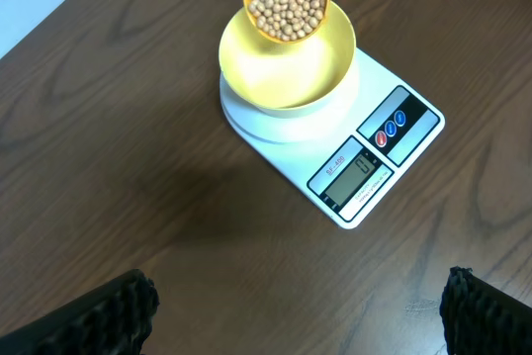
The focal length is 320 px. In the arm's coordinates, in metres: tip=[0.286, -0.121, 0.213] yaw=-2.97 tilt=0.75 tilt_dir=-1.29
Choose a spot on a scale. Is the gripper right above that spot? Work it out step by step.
Scale: pixel (343, 149)
Spot straight below the gripper: (324, 279)
Error right in the image ≈ 0.021 m
Error up in the image ≈ 0.121 m
Image right, in the arm's axes = (cos(yaw), sin(yaw)) = (cos(-2.97), sin(-2.97)) = (-0.985, -0.171)
Image up, in the arm's axes = (-sin(yaw), cos(yaw)) = (0.171, -0.985)
Move = error right × image right + error up × image up = 0.021 × (-0.985, -0.171) + 0.121 × (0.171, -0.985) = (0.000, -0.123) m
Target = tip + move = (0.286, -0.121) + (0.000, -0.123) = (0.286, -0.244) m
Distance to move = √(0.000² + (-0.123)²) = 0.123 m
Lined up (within 0.02 m)? 0.123 ≥ 0.02, so no
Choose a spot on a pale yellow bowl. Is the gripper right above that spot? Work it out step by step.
Pale yellow bowl: pixel (284, 75)
Spot straight below the gripper: (324, 279)
Error right in the image ≈ -0.034 m
Error up in the image ≈ 0.189 m
Image right, in the arm's axes = (cos(yaw), sin(yaw)) = (cos(-2.97), sin(-2.97)) = (-0.985, -0.171)
Image up, in the arm's axes = (-sin(yaw), cos(yaw)) = (0.171, -0.985)
Move = error right × image right + error up × image up = -0.034 × (-0.985, -0.171) + 0.189 × (0.171, -0.985) = (0.066, -0.180) m
Target = tip + move = (0.286, -0.121) + (0.066, -0.180) = (0.352, -0.301) m
Distance to move = √(0.066² + (-0.180)²) = 0.192 m
Lined up (within 0.02 m)? 0.192 ≥ 0.02, so no
